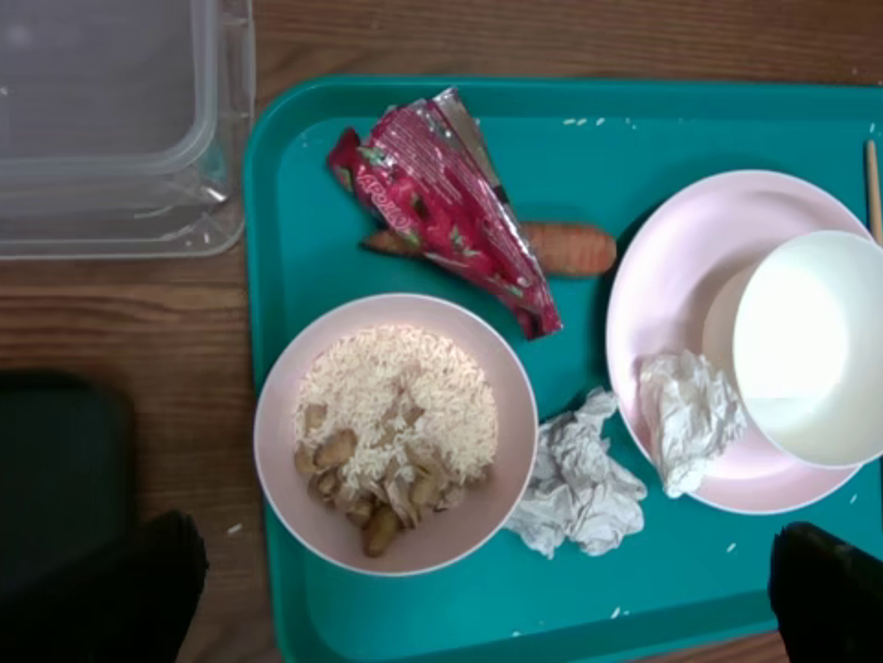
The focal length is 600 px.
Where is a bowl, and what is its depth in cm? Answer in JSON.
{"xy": [453, 533], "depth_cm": 27.1}
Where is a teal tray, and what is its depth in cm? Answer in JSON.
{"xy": [668, 595], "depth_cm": 32.7}
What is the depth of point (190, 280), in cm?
28.2
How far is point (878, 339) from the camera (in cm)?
33.6
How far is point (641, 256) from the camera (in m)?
0.31
